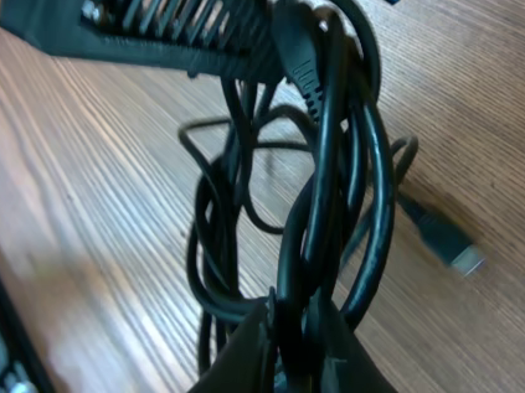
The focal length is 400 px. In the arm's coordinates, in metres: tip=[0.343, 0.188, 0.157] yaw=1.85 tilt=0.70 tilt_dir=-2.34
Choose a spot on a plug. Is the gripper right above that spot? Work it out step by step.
Plug: at (443, 237)
Where the gripper would land: (294, 316)
Offset right in the picture: about 0.025 m
Offset up in the picture: about 0.018 m
Picture right, in the arm's axes = (cos(yaw), sin(yaw)) = (cos(1.85), sin(1.85)) = (-0.276, 0.961)
Picture up, in the arm's axes = (-sin(yaw), cos(yaw)) = (-0.961, -0.276)
Move = offset right * picture right + offset up * picture up = 0.025 * (-0.276, 0.961) + 0.018 * (-0.961, -0.276) = (-0.024, 0.019) m
Target = tip + move = (0.343, 0.188) + (-0.024, 0.019) = (0.319, 0.207) m
Length of the move = sqrt((-0.024)^2 + 0.019^2) = 0.031 m
Lined up (within 0.02 m)? 0.031 >= 0.02, so no
